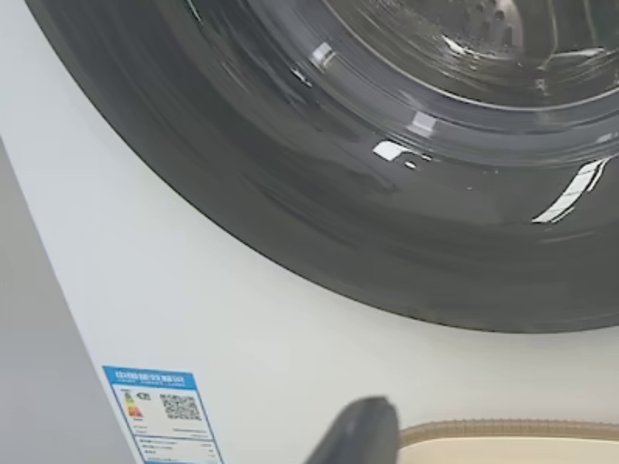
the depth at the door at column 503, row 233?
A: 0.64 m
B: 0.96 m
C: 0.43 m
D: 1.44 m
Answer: C
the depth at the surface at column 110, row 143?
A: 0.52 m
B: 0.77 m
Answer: A
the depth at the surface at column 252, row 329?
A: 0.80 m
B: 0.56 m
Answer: B
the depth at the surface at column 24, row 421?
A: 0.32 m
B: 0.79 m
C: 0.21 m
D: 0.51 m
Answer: B
